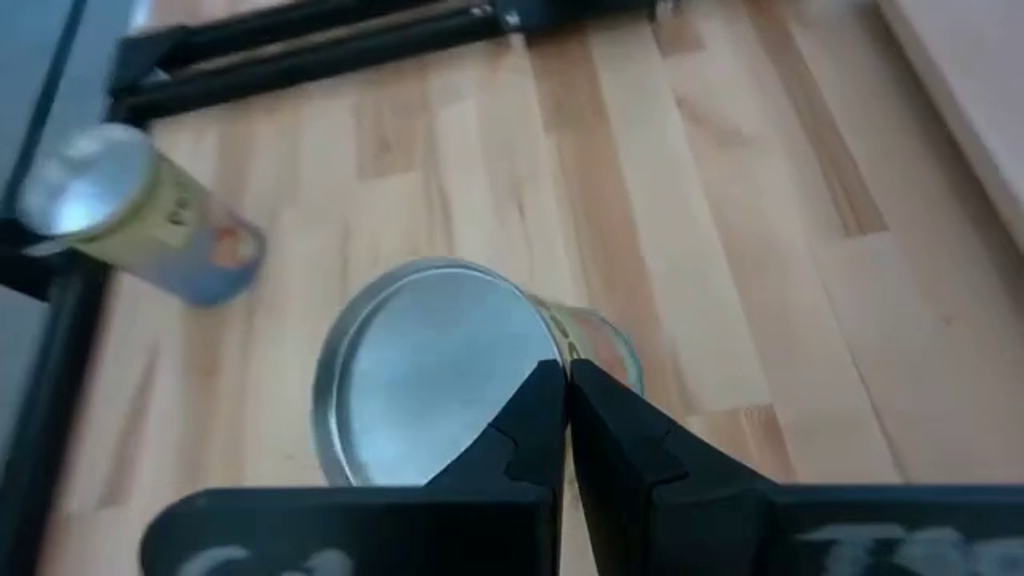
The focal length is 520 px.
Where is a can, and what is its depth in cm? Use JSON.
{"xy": [112, 199], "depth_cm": 25.3}
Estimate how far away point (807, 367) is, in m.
0.26
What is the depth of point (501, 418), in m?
0.08
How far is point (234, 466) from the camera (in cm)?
28.8
